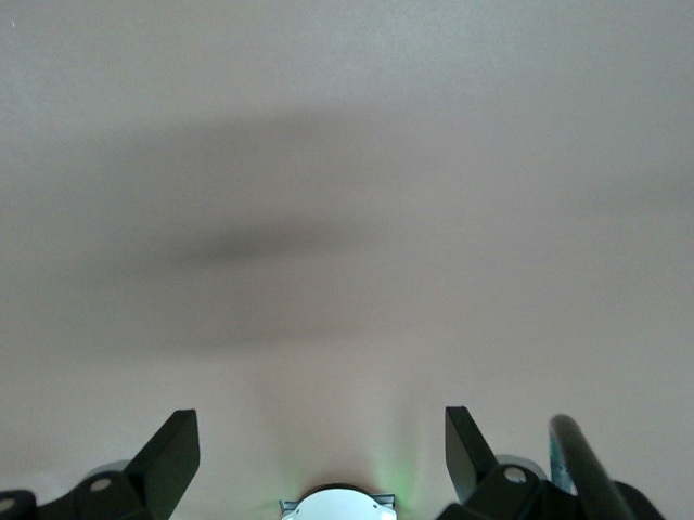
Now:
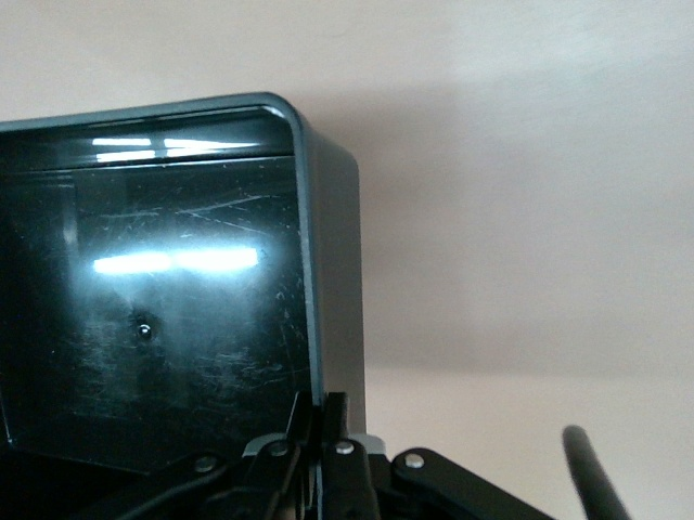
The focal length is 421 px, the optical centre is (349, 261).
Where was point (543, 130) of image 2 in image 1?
[241, 28]
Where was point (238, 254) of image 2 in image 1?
out of view
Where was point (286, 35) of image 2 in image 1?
out of view
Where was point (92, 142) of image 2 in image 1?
out of view
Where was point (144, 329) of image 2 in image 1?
out of view
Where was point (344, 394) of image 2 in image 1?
on the gripper
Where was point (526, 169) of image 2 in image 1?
[233, 62]
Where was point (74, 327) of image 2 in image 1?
out of view
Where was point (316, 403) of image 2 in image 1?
on the gripper
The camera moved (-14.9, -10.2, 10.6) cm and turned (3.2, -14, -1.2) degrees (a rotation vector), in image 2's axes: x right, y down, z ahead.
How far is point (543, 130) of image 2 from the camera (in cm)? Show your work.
Same point in image 1: (241, 28)
Lens distortion: small
Corrected for the turn = (241, 28) rotated by (-3.2, 14, 1.2) degrees = (352, 63)
Parallax in x = 352 - 543 = -191 px
Pixels from centre = 352 - 349 = 3 px
Depth = (focal length * move right - pixels from centre * move ahead) / parallax = (421 * (-14.9) - 3 * 10.6) / (-191) = (-6272.9 - 31.8) / (-191) = -6304.7 / (-191) = 33.0 cm
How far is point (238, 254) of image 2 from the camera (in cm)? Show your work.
Same point in image 1: out of view, so can't triangulate
Estimated depth ~ 26.1 cm
